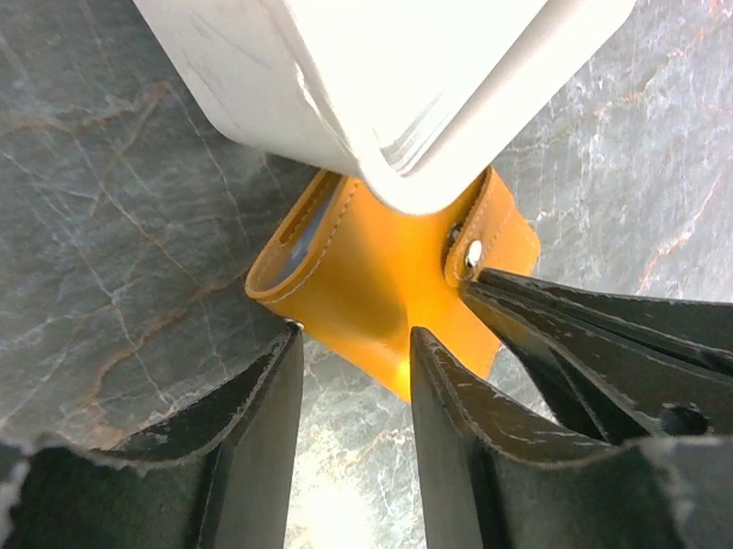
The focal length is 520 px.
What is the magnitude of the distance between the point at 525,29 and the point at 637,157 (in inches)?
8.24

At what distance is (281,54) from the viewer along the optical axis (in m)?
0.072

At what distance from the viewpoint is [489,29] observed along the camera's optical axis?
0.097 meters

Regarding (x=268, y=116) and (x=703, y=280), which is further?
(x=703, y=280)

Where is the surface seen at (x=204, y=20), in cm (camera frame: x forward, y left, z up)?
(8.5, 2.7, 4.2)

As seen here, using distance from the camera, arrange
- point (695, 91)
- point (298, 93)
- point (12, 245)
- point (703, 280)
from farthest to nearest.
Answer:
1. point (703, 280)
2. point (695, 91)
3. point (12, 245)
4. point (298, 93)

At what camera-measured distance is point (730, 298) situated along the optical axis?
1.594ft

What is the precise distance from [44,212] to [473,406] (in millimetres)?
92

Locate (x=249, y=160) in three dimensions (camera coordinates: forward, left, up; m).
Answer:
(0.131, 0.030, 0.029)

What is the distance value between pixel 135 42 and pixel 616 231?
0.259 m

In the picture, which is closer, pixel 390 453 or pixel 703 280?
pixel 390 453

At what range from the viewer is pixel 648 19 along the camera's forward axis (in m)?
0.259

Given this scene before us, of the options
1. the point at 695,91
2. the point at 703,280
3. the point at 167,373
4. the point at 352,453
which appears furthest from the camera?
the point at 703,280

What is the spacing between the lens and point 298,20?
0.216 ft

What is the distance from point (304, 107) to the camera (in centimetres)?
7.7

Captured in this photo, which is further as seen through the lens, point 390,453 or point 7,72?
point 390,453

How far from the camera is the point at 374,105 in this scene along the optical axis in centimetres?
8.4

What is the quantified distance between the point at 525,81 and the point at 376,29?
39 mm

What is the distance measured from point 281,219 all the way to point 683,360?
4.10 inches

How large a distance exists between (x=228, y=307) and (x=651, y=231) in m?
0.282

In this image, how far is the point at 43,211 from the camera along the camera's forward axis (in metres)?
0.103

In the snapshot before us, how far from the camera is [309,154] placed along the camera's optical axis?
0.092 metres

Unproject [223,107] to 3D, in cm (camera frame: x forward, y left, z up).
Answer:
(10.7, 3.0, 3.5)
